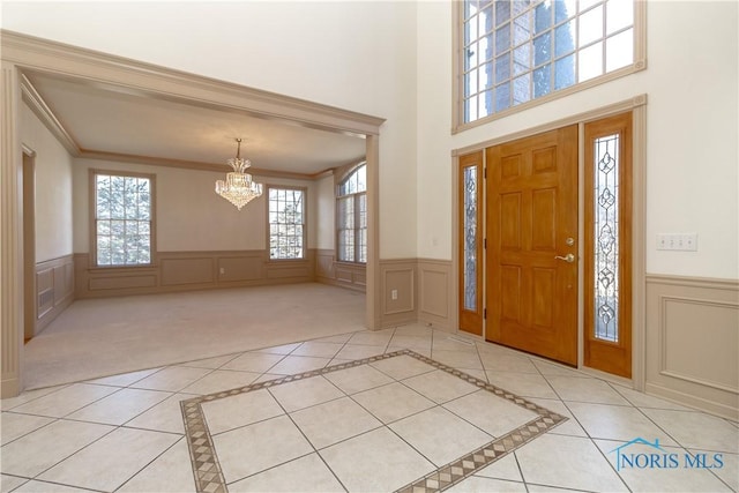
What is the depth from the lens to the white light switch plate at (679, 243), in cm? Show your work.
Edge pixels: (656, 242), (697, 242)
Physical size across the line of sight: about 28.2 cm
Size in pixels = 697 - 656 = 41 px
Focal length: about 340 px
Depth = focal length * physical size / size in pixels = 340 * 28.2 / 41 = 233.9 cm
